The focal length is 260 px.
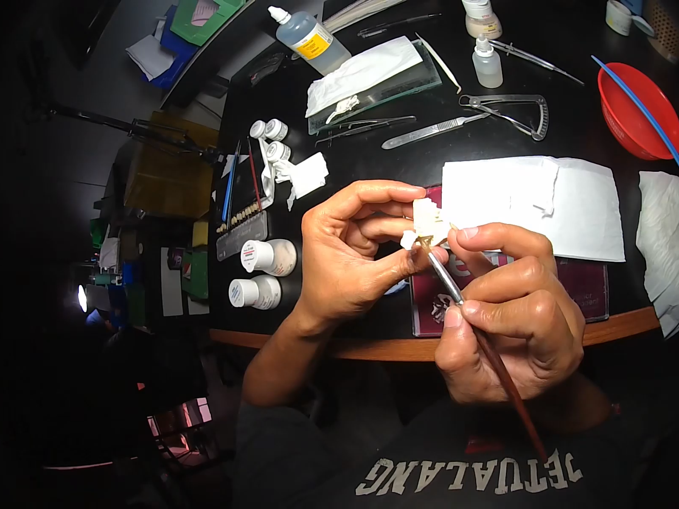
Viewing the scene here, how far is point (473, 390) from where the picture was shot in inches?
4.50

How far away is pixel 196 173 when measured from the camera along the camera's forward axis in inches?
30.95

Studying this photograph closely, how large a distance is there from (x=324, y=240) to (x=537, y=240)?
14.1 cm

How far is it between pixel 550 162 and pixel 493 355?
0.610 feet

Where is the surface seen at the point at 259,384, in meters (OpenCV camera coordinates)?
(-0.102, 0.160, 0.284)

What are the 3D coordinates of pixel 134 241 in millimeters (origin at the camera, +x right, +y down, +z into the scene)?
(-886, -65, 864)

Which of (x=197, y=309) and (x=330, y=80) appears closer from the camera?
(x=330, y=80)

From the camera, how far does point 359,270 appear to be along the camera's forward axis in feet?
0.600

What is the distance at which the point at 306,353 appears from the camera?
0.246 metres

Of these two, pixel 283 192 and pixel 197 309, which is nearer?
pixel 283 192

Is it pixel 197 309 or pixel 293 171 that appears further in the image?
pixel 197 309

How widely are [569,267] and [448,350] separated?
0.508ft

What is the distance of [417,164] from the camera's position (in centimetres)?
26.2

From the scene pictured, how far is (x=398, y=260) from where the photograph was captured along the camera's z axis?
17.5 centimetres

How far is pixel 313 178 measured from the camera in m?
0.339

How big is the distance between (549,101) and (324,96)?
303 mm

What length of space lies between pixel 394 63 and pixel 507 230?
11.68 inches

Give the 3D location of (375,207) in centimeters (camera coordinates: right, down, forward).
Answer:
(2.7, -3.6, 19.8)

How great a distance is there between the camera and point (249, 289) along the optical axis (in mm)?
320

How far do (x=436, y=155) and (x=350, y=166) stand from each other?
10.9 cm

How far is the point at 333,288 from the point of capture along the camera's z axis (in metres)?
0.188
